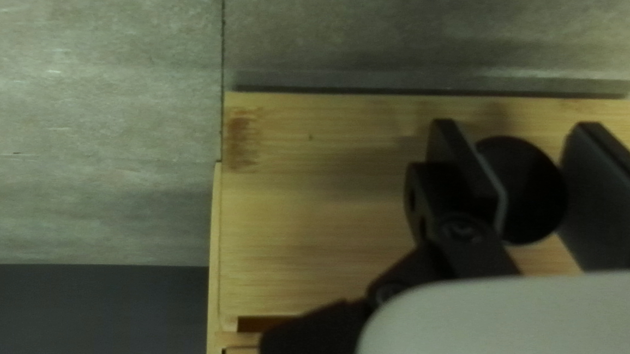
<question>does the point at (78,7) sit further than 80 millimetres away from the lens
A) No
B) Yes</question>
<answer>B) Yes</answer>
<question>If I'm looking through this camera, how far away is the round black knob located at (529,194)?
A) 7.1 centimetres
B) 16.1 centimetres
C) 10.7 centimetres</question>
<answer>B) 16.1 centimetres</answer>
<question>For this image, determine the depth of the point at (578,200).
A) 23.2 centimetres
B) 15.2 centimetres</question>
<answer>B) 15.2 centimetres</answer>
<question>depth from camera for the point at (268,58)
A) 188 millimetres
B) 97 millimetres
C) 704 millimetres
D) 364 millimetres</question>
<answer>A) 188 millimetres</answer>
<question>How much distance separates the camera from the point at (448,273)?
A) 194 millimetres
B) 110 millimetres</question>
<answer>B) 110 millimetres</answer>
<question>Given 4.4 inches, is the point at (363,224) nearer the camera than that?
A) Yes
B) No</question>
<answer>B) No</answer>
